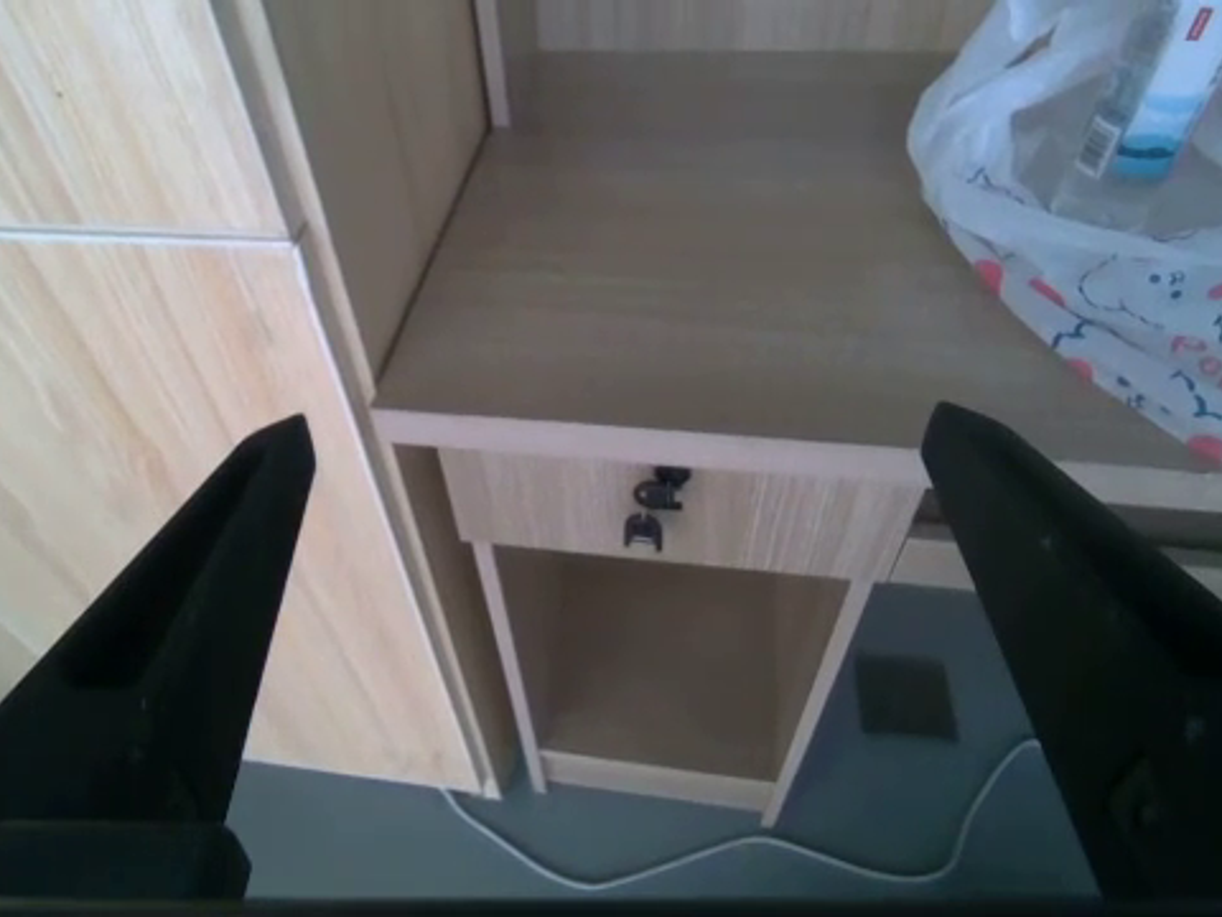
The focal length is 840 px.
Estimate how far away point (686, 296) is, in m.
0.514
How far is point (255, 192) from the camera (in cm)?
37.3
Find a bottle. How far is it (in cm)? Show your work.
Position in the image: (1167, 90)
Edges: (1113, 81), (1193, 125)
Size in pixels = sqrt((1193 - 1113)^2 + (125 - 81)^2) = 91 px
True size ≈ 4.9 cm
Depth = focal length * true size / size in pixels = 840 * 4.9 / 91 = 45.2 cm
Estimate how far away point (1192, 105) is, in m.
0.456
